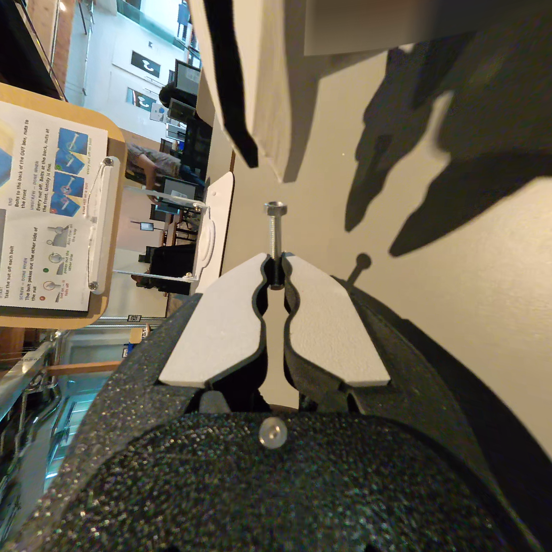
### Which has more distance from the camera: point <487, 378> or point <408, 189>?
point <408, 189>

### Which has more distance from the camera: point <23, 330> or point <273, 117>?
point <23, 330>

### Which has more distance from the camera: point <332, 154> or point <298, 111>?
point <332, 154>

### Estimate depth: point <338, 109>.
17.1 centimeters

